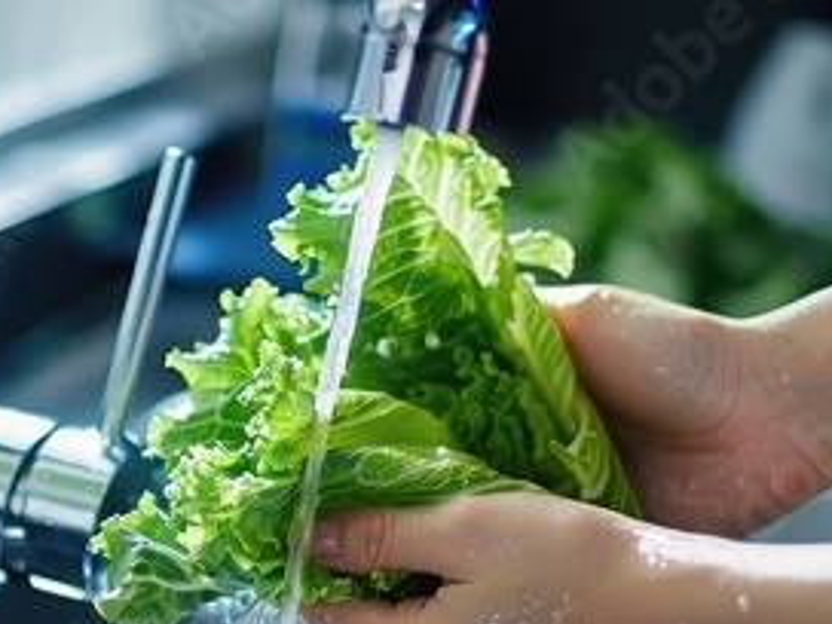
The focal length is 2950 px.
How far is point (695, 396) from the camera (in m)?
1.039
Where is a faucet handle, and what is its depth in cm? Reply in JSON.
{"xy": [102, 448], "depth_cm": 101.2}
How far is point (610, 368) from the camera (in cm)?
103.5
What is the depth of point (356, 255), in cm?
93.8
